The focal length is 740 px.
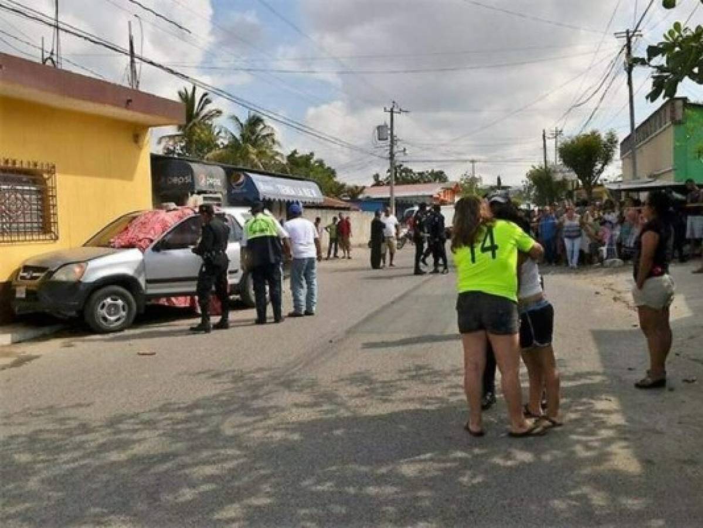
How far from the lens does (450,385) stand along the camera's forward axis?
6.46 meters

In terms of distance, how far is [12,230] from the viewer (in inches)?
430

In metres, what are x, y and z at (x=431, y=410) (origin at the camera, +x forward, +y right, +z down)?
(5.68, 0.61, 1.12)

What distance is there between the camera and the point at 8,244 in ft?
35.3

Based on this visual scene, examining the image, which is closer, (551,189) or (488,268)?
(488,268)

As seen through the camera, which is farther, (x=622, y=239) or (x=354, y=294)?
(x=622, y=239)

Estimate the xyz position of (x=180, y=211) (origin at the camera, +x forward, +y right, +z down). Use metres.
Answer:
(11.45, -2.64, -0.81)

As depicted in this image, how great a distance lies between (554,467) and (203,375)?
12.7ft

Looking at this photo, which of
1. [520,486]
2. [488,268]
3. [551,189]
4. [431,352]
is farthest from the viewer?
[551,189]

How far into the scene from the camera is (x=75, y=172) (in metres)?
12.2

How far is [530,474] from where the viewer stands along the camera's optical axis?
169 inches

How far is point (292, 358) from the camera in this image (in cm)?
786

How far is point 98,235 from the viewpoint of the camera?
11.4 metres

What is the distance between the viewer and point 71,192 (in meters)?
12.1

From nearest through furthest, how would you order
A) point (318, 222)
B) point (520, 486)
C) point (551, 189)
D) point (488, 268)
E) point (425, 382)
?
point (520, 486)
point (488, 268)
point (425, 382)
point (318, 222)
point (551, 189)

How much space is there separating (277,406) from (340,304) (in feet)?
21.8

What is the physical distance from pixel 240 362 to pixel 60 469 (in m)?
3.25

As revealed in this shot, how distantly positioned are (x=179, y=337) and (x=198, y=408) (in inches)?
151

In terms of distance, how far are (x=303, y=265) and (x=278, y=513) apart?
24.7ft

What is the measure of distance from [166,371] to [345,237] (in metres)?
19.8

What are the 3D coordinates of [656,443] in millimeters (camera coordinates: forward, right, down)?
(4812, 1979, 1167)

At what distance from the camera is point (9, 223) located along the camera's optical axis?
10.9 metres

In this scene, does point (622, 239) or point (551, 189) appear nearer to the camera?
point (622, 239)
